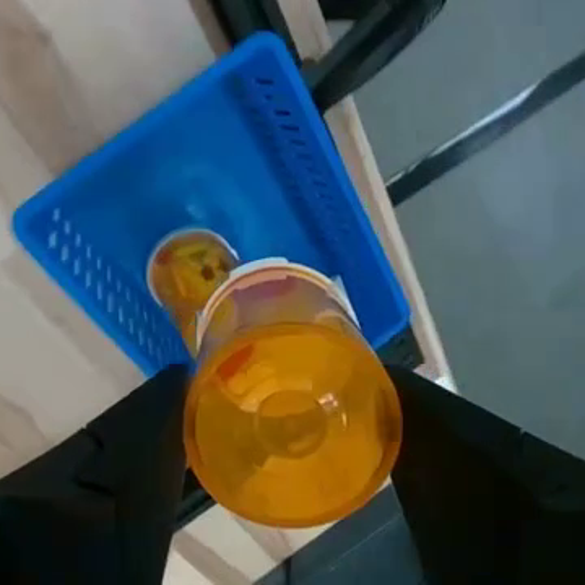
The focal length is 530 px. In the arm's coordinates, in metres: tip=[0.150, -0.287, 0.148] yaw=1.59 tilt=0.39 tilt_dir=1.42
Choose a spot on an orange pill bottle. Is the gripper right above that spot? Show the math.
Orange pill bottle: at (291, 421)
Where the gripper would land: (285, 385)
Gap right in the image ≈ -0.007 m
Gap up in the image ≈ 0.004 m
Image right, in the arm's axes = (cos(yaw), sin(yaw)) = (cos(1.59), sin(1.59)) = (-0.019, 1.000)
Image up, in the arm's axes = (-sin(yaw), cos(yaw)) = (-1.000, -0.019)
Move = gap right * image right + gap up * image up = -0.007 * (-0.019, 1.000) + 0.004 * (-1.000, -0.019) = (-0.004, -0.007) m
Goal = tip + move = (0.150, -0.287) + (-0.004, -0.007) = (0.146, -0.294) m
Distance to move = sqrt((-0.004)^2 + (-0.007)^2) = 0.008 m
Lined up (within 0.02 m)? 0.008 < 0.02, so yes
